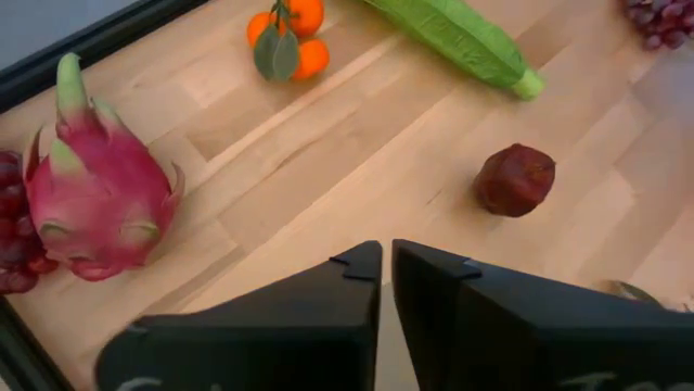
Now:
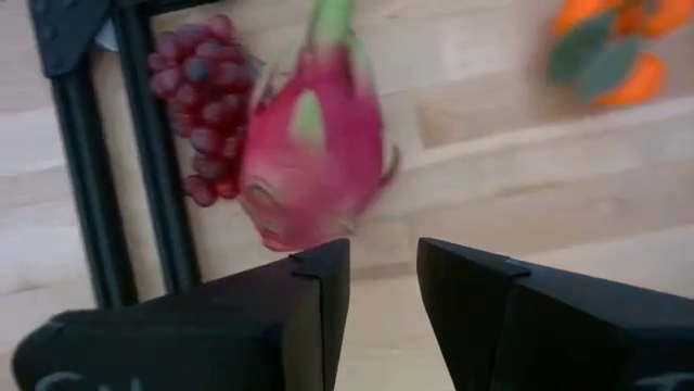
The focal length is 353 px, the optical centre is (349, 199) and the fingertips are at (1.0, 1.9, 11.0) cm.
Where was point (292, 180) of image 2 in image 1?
[74, 208]
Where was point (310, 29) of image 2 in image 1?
[58, 109]
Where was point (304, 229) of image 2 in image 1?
[108, 246]
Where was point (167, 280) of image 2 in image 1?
out of view
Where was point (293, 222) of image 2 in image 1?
[95, 243]
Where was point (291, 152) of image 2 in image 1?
[61, 187]
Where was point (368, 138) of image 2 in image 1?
[131, 158]
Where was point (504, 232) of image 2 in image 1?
[295, 192]
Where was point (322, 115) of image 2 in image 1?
[73, 150]
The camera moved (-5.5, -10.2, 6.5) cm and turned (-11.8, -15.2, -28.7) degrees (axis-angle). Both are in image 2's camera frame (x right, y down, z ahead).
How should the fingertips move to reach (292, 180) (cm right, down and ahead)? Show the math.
Same point in image 1: (74, 208)
Lens distortion: small
Corrected for the turn = (74, 208) rotated by (11.8, 15.2, 28.7) degrees = (231, 41)
Shift in y = 41 - 180 = -139 px
Pixels from centre = 41 - 199 = -158 px
Depth = (focal length × move down - pixels from centre × move ahead) / shift = (353 × (-10.2) - (-158) × 6.5) / (-139) = (-3600.6 - (-1027)) / (-139) = -2573.6 / (-139) = 18.5 cm
Right of the camera = (x - centre x) × depth / focal length = (292 - 349) × 18.5 / 353 = -3.0 cm
Down from the camera = (y - centre y) × depth / focal length = (180 - 199) × 18.5 / 353 = -1.0 cm
Offset = (right, down, depth) - fingertips = (-3.0, -1.0, 18.5) - (1.0, 1.9, 11.0) = (-4.0, -2.9, 7.5) cm
Between the fingers? no
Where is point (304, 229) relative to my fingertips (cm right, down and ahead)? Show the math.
Same point in image 1: (108, 246)
Lens distortion: small
Corrected for the turn = (108, 246) rotated by (11.8, 15.2, 28.7) degrees = (243, 87)
Shift in y = 87 - 229 = -142 px
Pixels from centre = 87 - 199 = -112 px
Depth = (focal length × move down - pixels from centre × move ahead) / shift = (353 × (-10.2) - (-112) × 6.5) / (-142) = (-3600.6 - (-728)) / (-142) = -2872.6 / (-142) = 20.2 cm
Right of the camera = (x - centre x) × depth / focal length = (304 - 349) × 20.2 / 353 = -2.6 cm
Down from the camera = (y - centre y) × depth / focal length = (229 - 199) × 20.2 / 353 = 1.7 cm
Offset = (right, down, depth) - fingertips = (-2.6, 1.7, 20.2) - (1.0, 1.9, 11.0) = (-3.6, -0.2, 9.2) cm
Between the fingers? no
